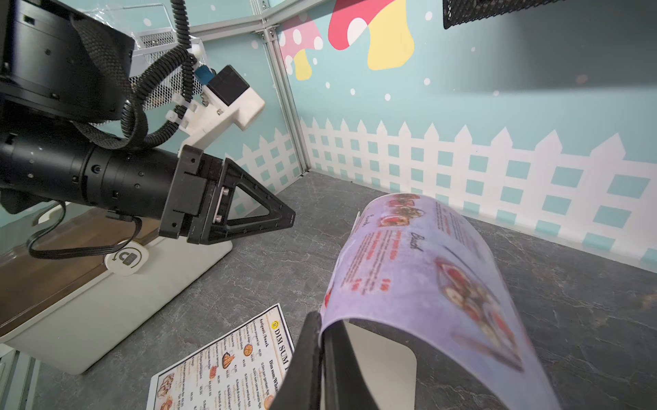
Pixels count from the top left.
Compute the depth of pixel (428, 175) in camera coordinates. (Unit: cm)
Its depth is about 53.1 centimeters.
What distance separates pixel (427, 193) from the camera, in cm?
Somewhere near 55.3 centimeters.
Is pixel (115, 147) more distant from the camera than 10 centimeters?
yes
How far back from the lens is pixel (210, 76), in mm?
I'd estimate 212 millimeters.
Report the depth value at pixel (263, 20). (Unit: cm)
Estimated at 60.4 centimeters.
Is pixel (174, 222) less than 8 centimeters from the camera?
no
